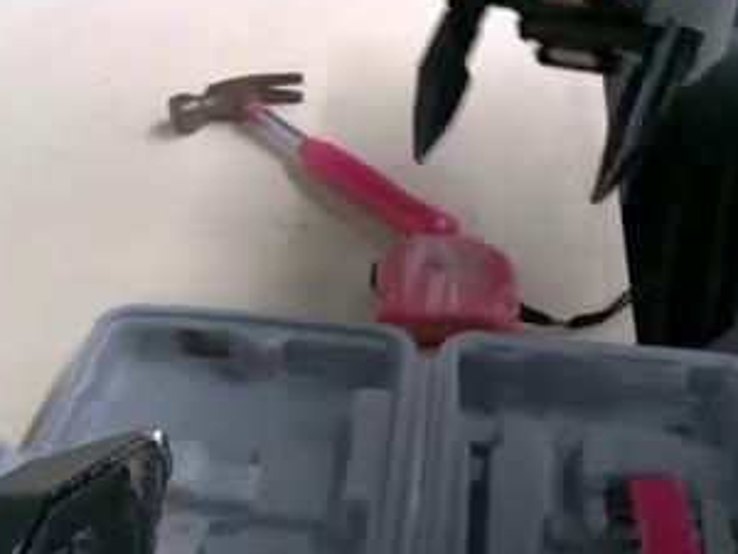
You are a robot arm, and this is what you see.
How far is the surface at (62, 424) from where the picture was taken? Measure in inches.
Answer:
12.5 in
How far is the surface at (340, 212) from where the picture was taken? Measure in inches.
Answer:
17.7 in
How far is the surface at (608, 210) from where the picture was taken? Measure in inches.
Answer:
17.8 in
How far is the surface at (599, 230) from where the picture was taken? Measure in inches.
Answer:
17.2 in
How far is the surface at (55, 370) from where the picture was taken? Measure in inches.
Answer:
14.2 in
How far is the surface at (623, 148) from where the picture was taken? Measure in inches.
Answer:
14.0 in
